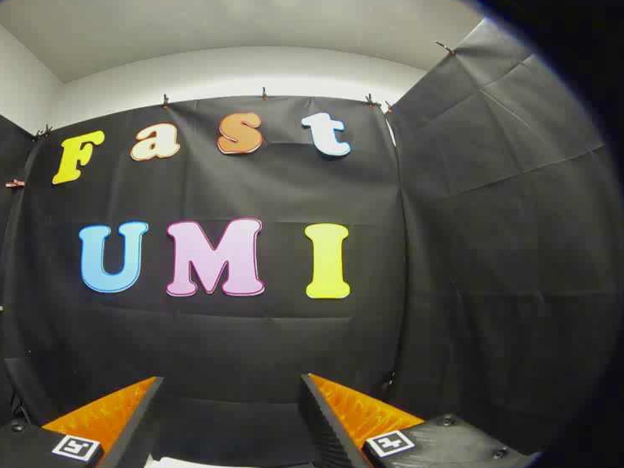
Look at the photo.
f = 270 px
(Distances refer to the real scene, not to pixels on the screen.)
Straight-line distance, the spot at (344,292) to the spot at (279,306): 23.8 cm.
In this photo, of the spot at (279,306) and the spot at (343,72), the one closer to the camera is the spot at (279,306).
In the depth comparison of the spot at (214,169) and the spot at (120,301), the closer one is the spot at (120,301).
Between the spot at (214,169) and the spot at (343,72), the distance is 110.1 cm.
